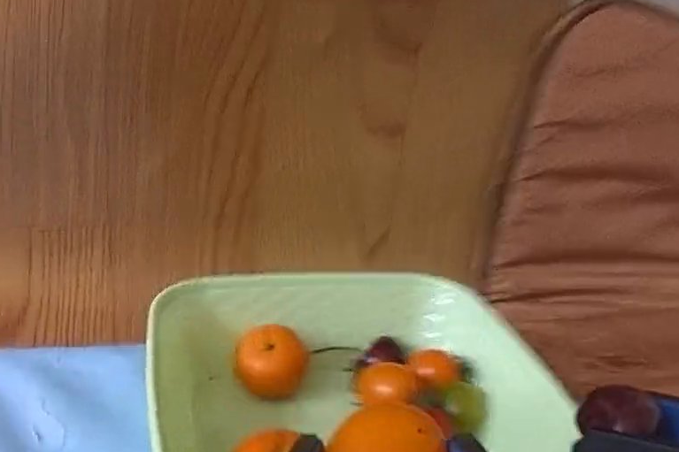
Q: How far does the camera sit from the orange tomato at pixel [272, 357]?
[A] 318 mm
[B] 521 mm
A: [A] 318 mm
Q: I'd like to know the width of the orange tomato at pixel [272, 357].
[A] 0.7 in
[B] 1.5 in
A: [B] 1.5 in
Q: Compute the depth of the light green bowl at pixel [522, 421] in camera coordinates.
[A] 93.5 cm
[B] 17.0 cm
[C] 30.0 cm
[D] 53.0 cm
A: [C] 30.0 cm
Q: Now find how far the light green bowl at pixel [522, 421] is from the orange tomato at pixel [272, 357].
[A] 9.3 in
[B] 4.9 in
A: [B] 4.9 in
